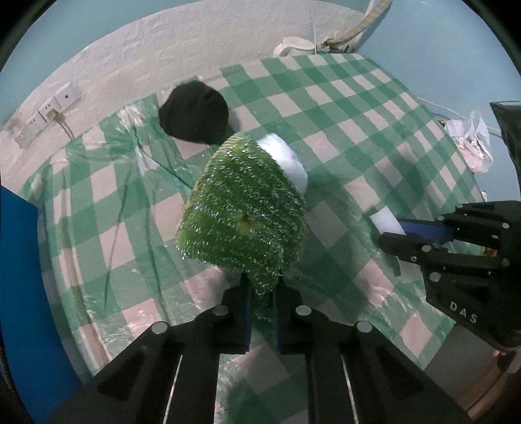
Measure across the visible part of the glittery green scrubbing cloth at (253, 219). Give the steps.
Physical size ≈ 5.7 cm
Endpoints: (216, 265), (287, 178)
Size in the image = sqrt((287 - 216)^2 + (265 - 178)^2) = 112 px
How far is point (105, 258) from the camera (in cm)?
12.7
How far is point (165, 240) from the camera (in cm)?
14.5
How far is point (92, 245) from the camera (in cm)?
12.7
